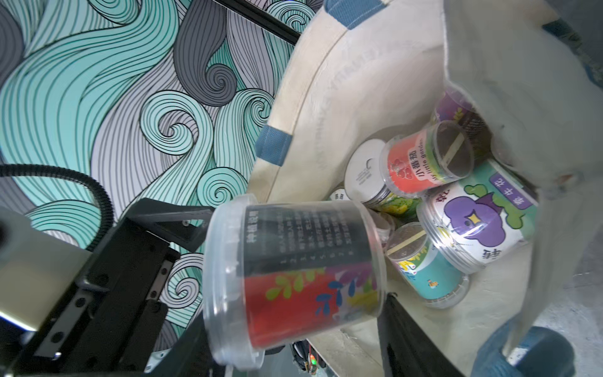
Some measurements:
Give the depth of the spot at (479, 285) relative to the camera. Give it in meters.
Depth: 0.211 meters.
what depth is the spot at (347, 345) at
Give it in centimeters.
About 20.3 centimeters.
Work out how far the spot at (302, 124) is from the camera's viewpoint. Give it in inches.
10.2 inches, roughly.
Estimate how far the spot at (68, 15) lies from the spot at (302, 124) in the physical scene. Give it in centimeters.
Around 62.9 centimeters, point to point.
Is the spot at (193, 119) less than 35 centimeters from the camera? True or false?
false
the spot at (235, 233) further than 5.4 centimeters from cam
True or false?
true
